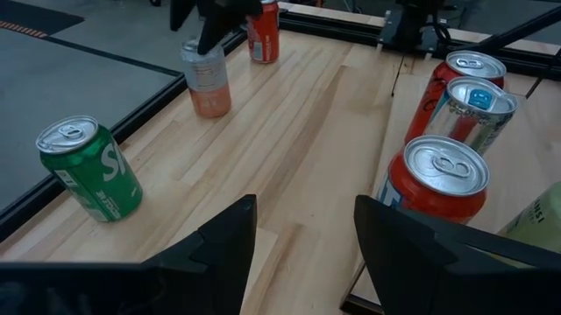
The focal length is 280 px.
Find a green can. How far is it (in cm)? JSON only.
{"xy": [82, 158], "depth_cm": 27.3}
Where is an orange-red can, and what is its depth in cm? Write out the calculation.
Position in the image: (261, 24)
Endpoints: (247, 31), (278, 31)
Apparent span = 278 − 247 = 31 px
Real span ≈ 6.2 cm
Distance from the camera = focal length × real span / apparent span = 280 × 6.2 / 31 = 56.0 cm
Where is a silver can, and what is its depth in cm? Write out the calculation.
Position in the image: (476, 108)
Endpoints: (440, 99), (502, 130)
Apparent span = √((502 − 440)² + (130 − 99)²) = 69 px
Real span ≈ 5.3 cm
Distance from the camera = focal length × real span / apparent span = 280 × 5.3 / 69 = 21.5 cm
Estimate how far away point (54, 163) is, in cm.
26.6
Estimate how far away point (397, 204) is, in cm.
19.8
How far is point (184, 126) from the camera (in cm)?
47.4
